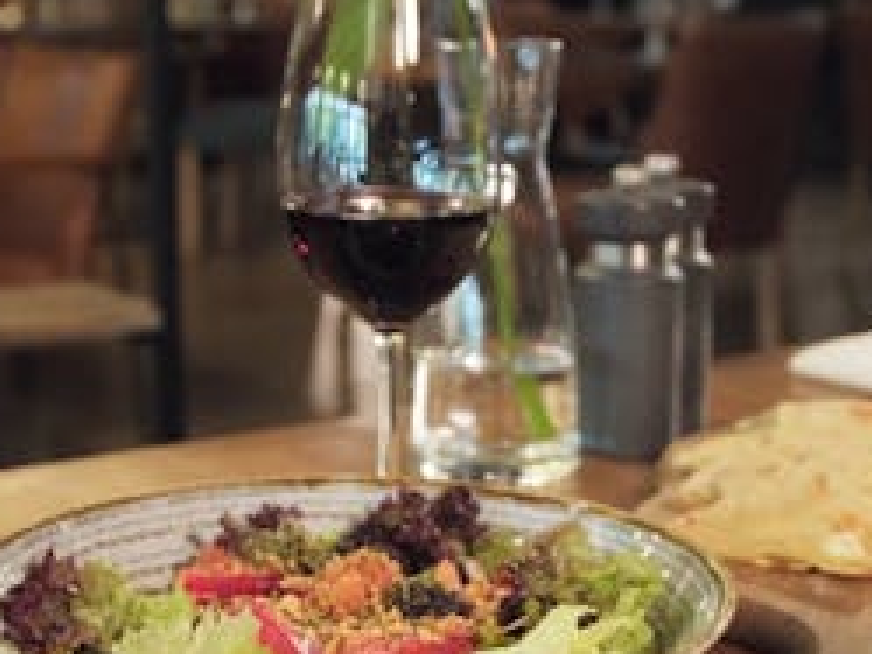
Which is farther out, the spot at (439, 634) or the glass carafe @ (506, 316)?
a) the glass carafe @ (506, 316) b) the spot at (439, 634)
a
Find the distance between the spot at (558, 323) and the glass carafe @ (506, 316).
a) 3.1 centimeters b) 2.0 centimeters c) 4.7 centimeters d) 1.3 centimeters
a
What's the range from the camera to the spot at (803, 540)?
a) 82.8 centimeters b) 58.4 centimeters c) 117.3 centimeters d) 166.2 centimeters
c
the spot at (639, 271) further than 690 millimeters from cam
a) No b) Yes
b
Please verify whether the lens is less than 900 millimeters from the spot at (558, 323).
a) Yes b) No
b
